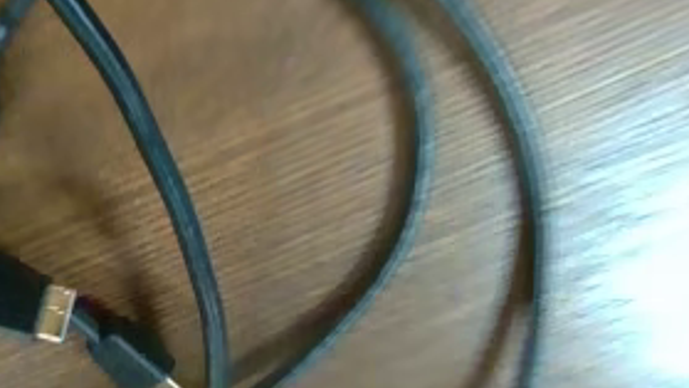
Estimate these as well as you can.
Measured in 3D, the distance from the spot at pixel <25, 280> to the spot at pixel <30, 201> is 0.02 meters.
Comparing the spot at pixel <77, 58> with the spot at pixel <547, 174>, the nearer to the camera is the spot at pixel <77, 58>.
The vector from the spot at pixel <547, 174> to the spot at pixel <381, 97> has a length of 0.05 meters.
The spot at pixel <77, 58> lies at a distance from the spot at pixel <685, 268> of about 0.17 meters.
